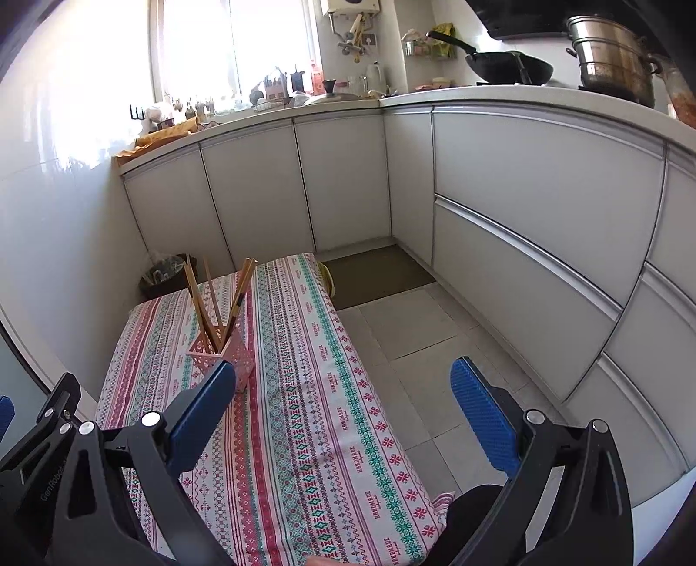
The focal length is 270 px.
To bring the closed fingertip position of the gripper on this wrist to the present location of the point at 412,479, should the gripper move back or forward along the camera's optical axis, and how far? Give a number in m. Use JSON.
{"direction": "forward", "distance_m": 0.138}

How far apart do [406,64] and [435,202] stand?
923 millimetres

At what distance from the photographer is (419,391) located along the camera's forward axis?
70.5 centimetres

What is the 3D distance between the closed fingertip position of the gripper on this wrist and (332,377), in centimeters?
31.1

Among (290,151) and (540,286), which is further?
(290,151)

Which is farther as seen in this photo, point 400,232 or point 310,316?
point 400,232

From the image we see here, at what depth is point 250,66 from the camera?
3.813ft

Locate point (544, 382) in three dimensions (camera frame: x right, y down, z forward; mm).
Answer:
(546, 254, 543)

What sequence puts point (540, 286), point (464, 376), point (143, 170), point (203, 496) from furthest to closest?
point (143, 170) > point (540, 286) > point (203, 496) > point (464, 376)

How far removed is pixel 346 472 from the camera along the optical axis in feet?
0.942

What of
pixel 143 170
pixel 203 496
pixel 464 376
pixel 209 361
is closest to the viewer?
pixel 464 376

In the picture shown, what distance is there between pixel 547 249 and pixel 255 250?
1121mm

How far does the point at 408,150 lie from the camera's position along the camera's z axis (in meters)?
0.928

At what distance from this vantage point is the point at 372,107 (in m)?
0.964

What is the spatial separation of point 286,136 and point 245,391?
962 millimetres

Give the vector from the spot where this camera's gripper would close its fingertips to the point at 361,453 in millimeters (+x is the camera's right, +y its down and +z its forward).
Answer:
(23, 183, 178)

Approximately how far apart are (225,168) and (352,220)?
24.53 inches

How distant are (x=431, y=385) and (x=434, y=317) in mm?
297

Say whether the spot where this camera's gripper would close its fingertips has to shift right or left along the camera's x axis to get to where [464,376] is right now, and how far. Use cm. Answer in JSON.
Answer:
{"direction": "right", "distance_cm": 4.8}

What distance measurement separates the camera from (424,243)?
3.459 ft

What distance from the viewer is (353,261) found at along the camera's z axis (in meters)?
1.340

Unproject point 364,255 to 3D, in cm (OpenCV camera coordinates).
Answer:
(10.7, -17.0, 137.0)

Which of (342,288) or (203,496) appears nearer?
(203,496)

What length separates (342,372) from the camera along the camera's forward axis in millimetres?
427

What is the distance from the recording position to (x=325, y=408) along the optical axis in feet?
1.229

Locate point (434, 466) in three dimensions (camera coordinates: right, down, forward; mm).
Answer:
(220, 430, 519)

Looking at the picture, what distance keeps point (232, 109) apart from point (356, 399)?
1664 mm
